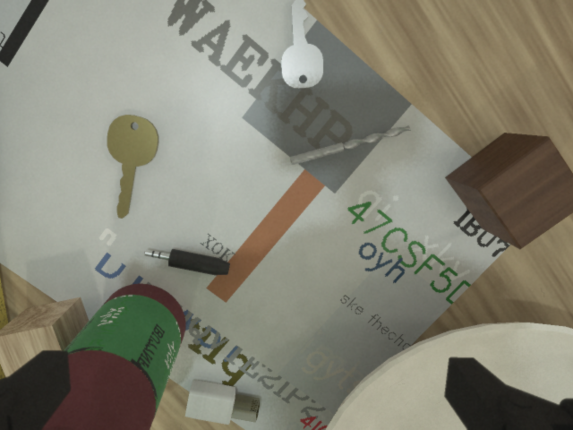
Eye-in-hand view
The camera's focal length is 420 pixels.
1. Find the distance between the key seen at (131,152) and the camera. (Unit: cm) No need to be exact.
I'd estimate 21 centimeters.
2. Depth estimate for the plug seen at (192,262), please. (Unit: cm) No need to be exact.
About 22 centimeters from the camera.
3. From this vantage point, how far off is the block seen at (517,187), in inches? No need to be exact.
Looks like 7 inches.
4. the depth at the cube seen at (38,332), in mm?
Its depth is about 200 millimeters.
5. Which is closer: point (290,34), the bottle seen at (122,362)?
That's the bottle seen at (122,362).
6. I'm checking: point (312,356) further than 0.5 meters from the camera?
no
